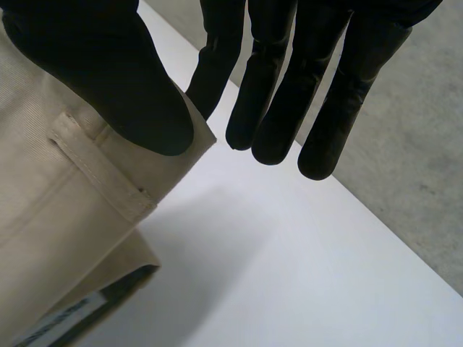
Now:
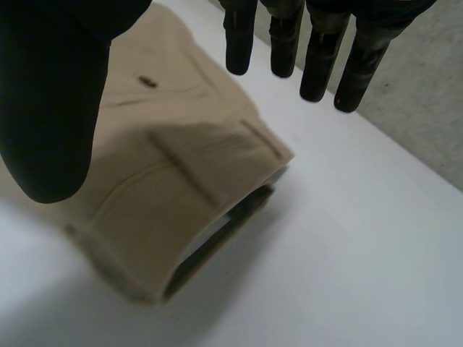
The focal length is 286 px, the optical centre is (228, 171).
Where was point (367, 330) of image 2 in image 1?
out of view
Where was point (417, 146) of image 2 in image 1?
[360, 189]
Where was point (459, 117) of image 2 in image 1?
[397, 166]
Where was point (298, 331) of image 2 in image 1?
out of view
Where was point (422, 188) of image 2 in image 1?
[356, 234]
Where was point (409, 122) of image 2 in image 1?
[354, 166]
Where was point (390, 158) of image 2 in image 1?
[330, 203]
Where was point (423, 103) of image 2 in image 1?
[366, 149]
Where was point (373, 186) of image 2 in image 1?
[305, 234]
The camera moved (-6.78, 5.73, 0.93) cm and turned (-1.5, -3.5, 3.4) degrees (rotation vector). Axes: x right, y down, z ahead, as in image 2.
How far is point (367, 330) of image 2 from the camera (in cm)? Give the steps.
Match in image 1: out of view, so can't triangulate
Depth ≈ 28.1 cm
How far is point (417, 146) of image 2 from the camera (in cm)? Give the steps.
Match in image 1: (360, 189)
Lens distortion: small
With the camera's turn undone = (360, 189) rotated by (1.5, 3.5, -3.4) degrees = (382, 173)
Shift in x = 382 − 417 = -35 px
Pixels from centre = 382 − 228 = 154 px
Depth = (focal length × move right − pixels from centre × move ahead) ÷ shift = (286 × (-6.78) − 154 × 0.93) ÷ (-35) = (-1939.08 − 143.22) ÷ (-35) = -2082.3 ÷ (-35) = 59.5 cm
